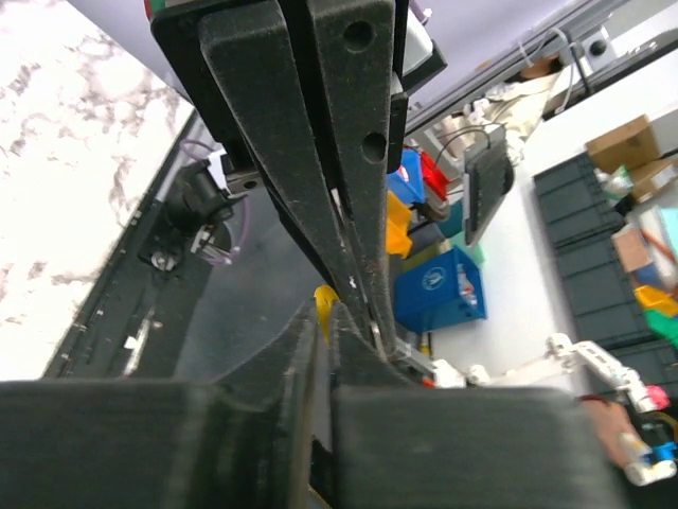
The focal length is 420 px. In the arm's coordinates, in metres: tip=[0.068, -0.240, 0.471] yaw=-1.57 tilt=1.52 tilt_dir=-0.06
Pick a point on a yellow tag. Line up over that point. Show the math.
Yellow tag: pixel (325, 296)
Spot straight below the gripper: (324, 311)
Gap right in the image ≈ 0.004 m
Gap up in the image ≈ 0.009 m
Image right, in the arm's axes = (cos(yaw), sin(yaw)) = (cos(-1.57), sin(-1.57)) = (0.001, -1.000)
Image up, in the arm's axes = (-sin(yaw), cos(yaw)) = (1.000, 0.001)
Move = gap right × image right + gap up × image up = 0.004 × (0.001, -1.000) + 0.009 × (1.000, 0.001) = (0.009, -0.004) m
Goal = tip + move = (0.068, -0.240) + (0.009, -0.004) = (0.077, -0.244) m
Distance to move = √(0.009² + (-0.004)²) = 0.010 m
Lined up before moving (within 0.02 m)? 0.010 < 0.02, so yes
